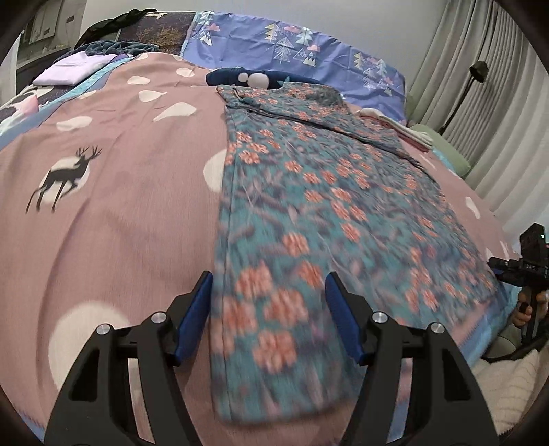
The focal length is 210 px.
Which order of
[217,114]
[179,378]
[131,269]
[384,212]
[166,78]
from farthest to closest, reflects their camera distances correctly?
1. [166,78]
2. [217,114]
3. [384,212]
4. [131,269]
5. [179,378]

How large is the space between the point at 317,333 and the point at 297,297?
24mm

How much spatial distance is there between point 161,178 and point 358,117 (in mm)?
550

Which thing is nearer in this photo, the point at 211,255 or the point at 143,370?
the point at 143,370

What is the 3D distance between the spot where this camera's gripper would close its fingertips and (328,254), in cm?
4.2

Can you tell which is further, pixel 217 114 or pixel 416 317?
pixel 217 114

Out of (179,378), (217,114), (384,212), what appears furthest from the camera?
(217,114)

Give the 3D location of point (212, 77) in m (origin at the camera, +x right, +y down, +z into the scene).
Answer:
(-0.177, -0.434, 0.502)

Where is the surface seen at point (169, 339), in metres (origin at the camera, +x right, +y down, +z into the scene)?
(-0.037, 0.042, 0.061)

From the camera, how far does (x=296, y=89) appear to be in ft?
1.524

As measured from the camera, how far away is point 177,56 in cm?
58.8

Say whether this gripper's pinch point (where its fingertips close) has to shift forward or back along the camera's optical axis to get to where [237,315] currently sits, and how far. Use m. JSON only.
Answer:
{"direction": "back", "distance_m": 0.031}

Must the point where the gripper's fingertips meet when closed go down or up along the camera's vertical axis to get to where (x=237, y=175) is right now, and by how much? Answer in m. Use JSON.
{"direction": "up", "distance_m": 0.076}

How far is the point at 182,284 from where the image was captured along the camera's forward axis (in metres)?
0.110

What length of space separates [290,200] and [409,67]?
196.6cm

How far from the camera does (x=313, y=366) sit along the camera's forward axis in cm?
8.3

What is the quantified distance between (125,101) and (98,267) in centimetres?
37.3

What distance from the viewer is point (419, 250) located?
17.0 centimetres

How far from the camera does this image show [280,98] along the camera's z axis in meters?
0.384

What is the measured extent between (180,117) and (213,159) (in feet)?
0.399

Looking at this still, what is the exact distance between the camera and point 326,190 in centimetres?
19.0

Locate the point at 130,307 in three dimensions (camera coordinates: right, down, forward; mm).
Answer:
(-77, 46, 90)

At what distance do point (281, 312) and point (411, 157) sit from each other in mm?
464

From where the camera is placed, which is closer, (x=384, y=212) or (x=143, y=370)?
(x=143, y=370)

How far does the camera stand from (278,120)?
0.287m

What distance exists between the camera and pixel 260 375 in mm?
77

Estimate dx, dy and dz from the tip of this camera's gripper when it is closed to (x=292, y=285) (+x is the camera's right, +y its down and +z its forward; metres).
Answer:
(0.012, 0.001, -0.013)
